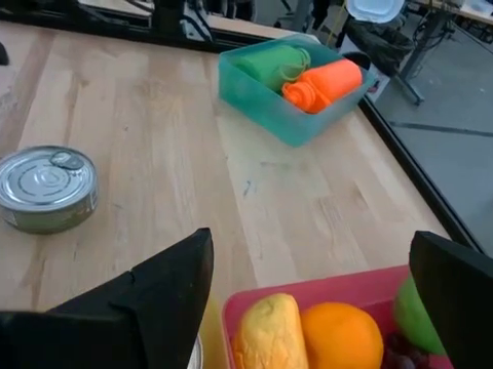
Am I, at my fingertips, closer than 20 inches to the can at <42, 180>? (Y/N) Y
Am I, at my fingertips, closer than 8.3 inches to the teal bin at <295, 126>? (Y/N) N
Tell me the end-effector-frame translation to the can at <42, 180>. left: 9.1 inches, down: 1.9 inches, forward: 7.5 inches
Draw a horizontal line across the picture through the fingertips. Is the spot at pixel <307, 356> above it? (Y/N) N
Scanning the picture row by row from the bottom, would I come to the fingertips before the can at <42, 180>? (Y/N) Y
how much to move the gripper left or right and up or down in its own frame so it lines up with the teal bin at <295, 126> right: 0.6 inches, down: 1.3 inches
